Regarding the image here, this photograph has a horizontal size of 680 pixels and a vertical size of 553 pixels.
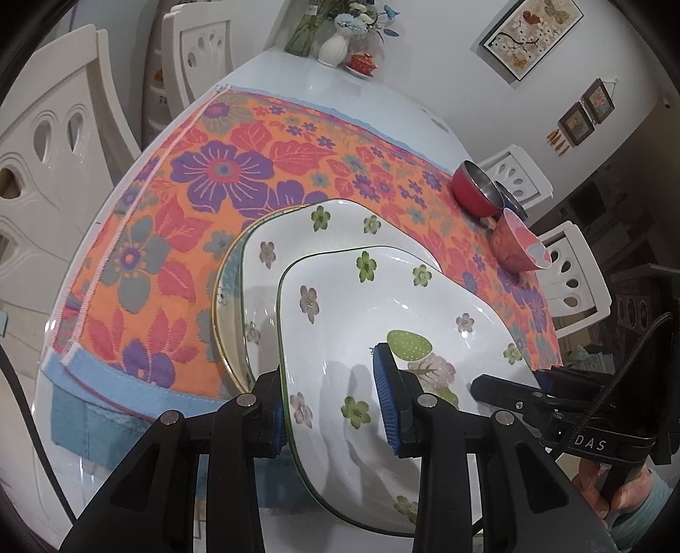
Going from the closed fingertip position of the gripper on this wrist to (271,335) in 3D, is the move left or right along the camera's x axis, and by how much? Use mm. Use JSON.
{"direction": "left", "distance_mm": 35}

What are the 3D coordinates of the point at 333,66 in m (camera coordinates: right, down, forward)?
(-0.014, -0.763, 0.685)

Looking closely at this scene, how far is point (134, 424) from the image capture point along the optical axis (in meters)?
0.109

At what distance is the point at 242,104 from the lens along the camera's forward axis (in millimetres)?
315

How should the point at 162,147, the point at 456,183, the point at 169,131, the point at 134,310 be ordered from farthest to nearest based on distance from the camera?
1. the point at 456,183
2. the point at 169,131
3. the point at 162,147
4. the point at 134,310

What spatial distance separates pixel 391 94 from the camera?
0.773 metres

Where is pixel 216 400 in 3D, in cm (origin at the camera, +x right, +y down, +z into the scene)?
(-7.7, 7.5, 14.3)

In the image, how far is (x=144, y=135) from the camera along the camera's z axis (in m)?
0.850

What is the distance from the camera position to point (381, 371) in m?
0.101

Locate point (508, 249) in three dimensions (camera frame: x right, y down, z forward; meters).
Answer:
(0.299, -0.061, 0.385)

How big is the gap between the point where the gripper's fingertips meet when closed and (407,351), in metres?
0.053

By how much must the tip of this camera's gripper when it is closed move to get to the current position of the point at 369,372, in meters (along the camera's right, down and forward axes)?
(0.018, 0.014, 0.007)

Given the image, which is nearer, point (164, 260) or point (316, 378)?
point (316, 378)

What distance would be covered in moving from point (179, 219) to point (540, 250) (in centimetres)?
59.5

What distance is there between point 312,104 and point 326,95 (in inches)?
4.35

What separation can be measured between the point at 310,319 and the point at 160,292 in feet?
0.393

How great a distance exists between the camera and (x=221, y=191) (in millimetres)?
223

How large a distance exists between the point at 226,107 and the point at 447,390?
1.408 ft

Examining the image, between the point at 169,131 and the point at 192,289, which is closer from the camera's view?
the point at 192,289

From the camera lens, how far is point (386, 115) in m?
0.571

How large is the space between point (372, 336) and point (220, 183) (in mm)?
204

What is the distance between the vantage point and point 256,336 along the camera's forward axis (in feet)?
0.433

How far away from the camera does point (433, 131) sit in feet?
2.320

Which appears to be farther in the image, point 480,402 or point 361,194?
point 361,194

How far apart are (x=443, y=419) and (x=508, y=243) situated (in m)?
0.425

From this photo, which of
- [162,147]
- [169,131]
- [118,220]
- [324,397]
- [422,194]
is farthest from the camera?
[422,194]

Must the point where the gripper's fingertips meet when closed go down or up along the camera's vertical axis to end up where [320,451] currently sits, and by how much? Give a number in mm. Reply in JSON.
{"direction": "down", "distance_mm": 35}
